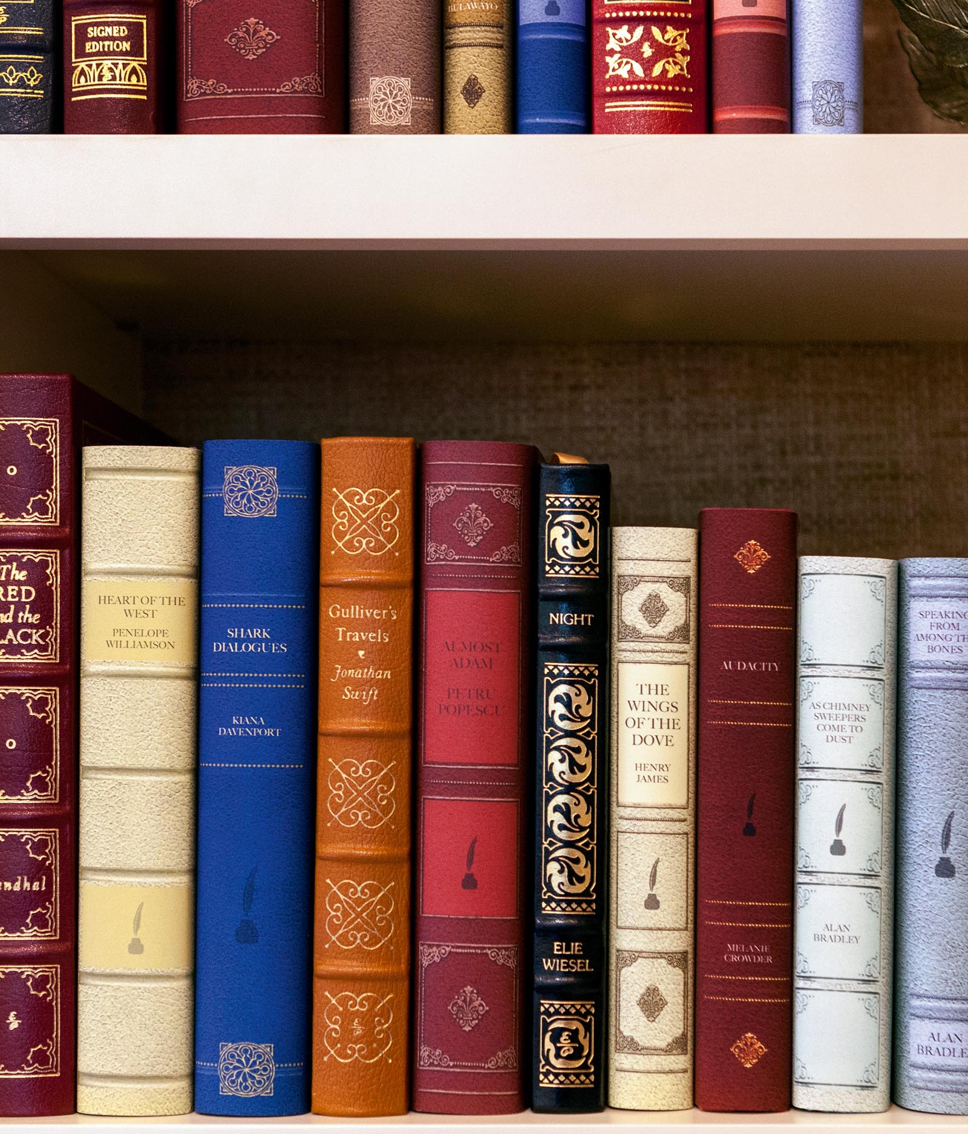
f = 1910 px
The camera is separated from the navy leather book with gold tooling at column 255, row 777 by sixty-seven centimetres.
The maroon book with gold lettering at column 472, row 777 sits sixty-seven centimetres from the camera.
From where the picture was taken, the cream leather book at column 137, row 781 is about sixty-seven centimetres away.
The black leather book with gold scrollwork at column 573, row 788 sits sixty-seven centimetres from the camera.
